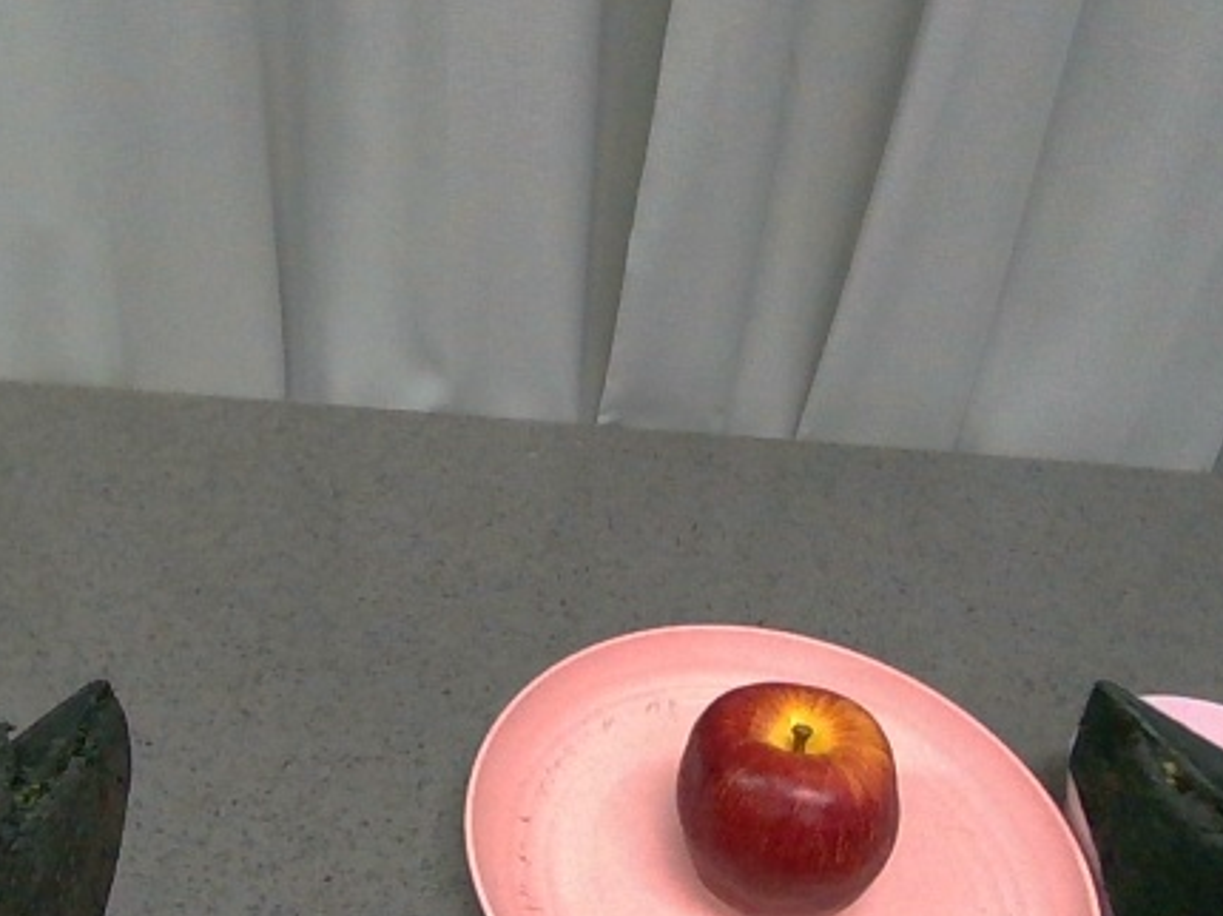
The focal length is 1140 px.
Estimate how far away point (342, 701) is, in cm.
50.7
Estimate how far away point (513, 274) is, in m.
0.680
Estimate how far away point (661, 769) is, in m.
0.468
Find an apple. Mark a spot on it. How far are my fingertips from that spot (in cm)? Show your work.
Where the fingertips would meet: pixel (599, 718), depth ≈ 10.2 cm
Apple: pixel (786, 778), depth ≈ 37.8 cm
Ahead = object depth − fingertip depth = 37.8 − 10.2 = 27.6 cm
Right of the fingertips ≈ 9.1 cm
Down from the fingertips ≈ 7.0 cm
Distance = √(ahead² + right² + down²) = √(27.6² + 9.1² + 7.0²) = 29.9 cm
